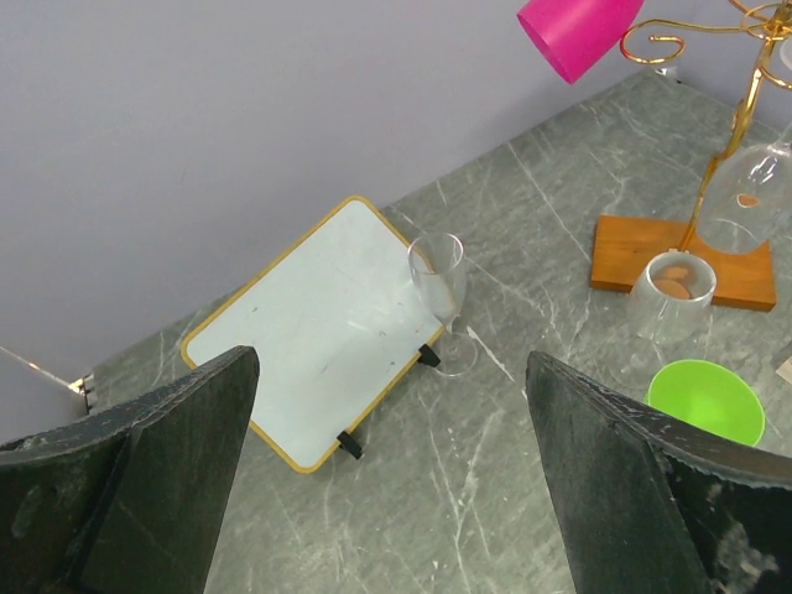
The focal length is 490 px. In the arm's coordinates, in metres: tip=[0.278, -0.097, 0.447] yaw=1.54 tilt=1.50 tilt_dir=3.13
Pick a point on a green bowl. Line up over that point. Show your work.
Green bowl: pixel (699, 392)
Going straight down, the gripper lands at: (475, 563)
Offset right in the picture ~ 0.218 m
Offset up in the picture ~ 0.117 m
Picture right, in the arm's axes = (cos(yaw), sin(yaw)) = (cos(1.54), sin(1.54)) = (0.031, 1.000)
Picture up, in the arm's axes = (-sin(yaw), cos(yaw)) = (-1.000, 0.031)
Move = offset right * picture right + offset up * picture up = 0.218 * (0.031, 1.000) + 0.117 * (-1.000, 0.031) = (-0.110, 0.222) m
New position = tip + move = (0.278, -0.097) + (-0.110, 0.222) = (0.168, 0.125) m
Length of the move = sqrt((-0.110)**2 + 0.222**2) = 0.248 m
Lined up already (within 0.02 m)? 0.248 >= 0.02, so no
